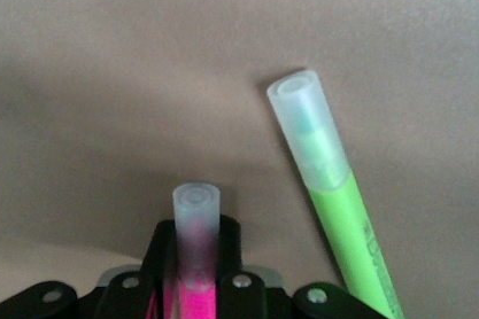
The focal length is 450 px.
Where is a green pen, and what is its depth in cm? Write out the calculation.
Pixel: (344, 204)
Endpoints: (317, 213), (362, 197)
Apparent span = sqrt((362 - 317)**2 + (213 - 197)**2) = 48 px
True span ~ 1.5 cm
Depth = focal length * true span / apparent span = 450 * 1.5 / 48 = 14.1 cm
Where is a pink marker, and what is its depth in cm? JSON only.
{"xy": [195, 278], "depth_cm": 14.7}
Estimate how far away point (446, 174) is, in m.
0.15
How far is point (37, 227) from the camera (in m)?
0.15
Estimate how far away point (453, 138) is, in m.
0.14
